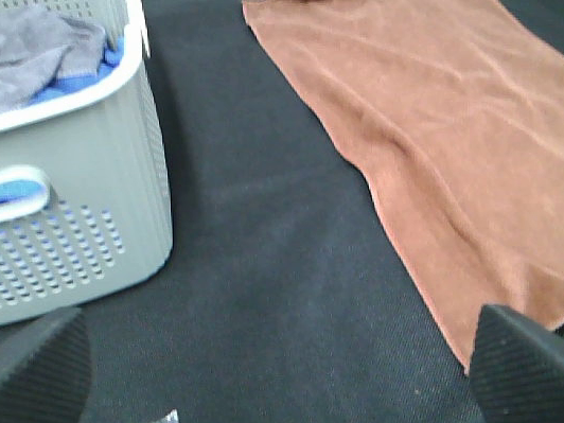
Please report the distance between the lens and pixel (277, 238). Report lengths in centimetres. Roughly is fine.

Approximately 46 centimeters.

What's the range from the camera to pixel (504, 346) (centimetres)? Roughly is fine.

I'd say 11 centimeters.

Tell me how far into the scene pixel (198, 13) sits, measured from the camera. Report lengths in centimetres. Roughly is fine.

About 72 centimeters from the camera.

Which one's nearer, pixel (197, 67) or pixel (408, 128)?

The nearer one is pixel (408, 128).

